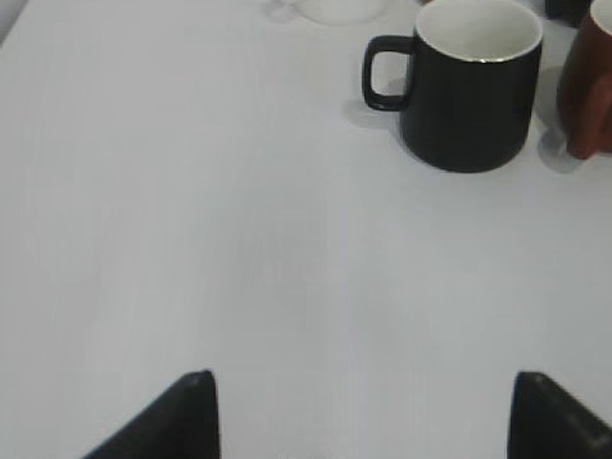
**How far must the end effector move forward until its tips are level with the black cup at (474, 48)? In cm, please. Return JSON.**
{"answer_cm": 35.8}

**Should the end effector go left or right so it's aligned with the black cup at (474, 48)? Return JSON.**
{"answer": "right"}

